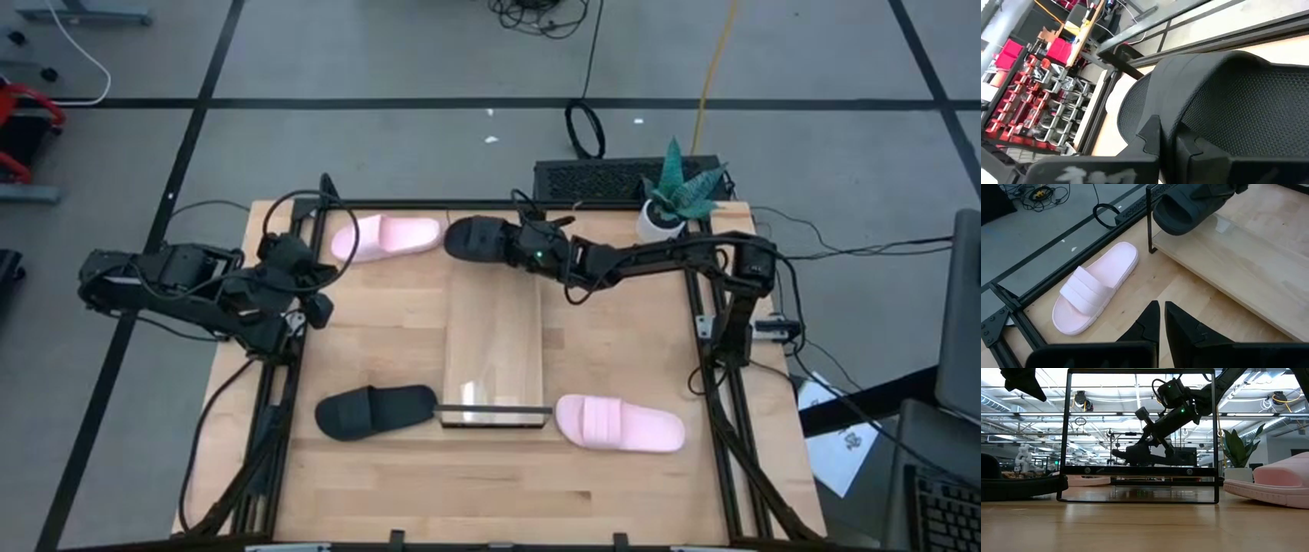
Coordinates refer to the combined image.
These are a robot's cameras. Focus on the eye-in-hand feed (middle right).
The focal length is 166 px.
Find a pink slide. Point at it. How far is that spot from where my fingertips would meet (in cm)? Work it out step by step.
Where the fingertips would meet: pixel (1161, 306), depth ≈ 11.0 cm
Pink slide: pixel (1094, 288), depth ≈ 32.8 cm
Ahead = object depth - fingertip depth = 32.8 - 11.0 = 21.8 cm
Right of the fingertips ≈ -11.2 cm
Down from the fingertips ≈ 0.2 cm
Total distance = √(ahead² + right² + down²) = √(21.8² + (-11.2)² + 0.2²) = 24.5 cm
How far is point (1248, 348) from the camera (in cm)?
3.6
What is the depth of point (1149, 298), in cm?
37.8
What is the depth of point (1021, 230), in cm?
175.3
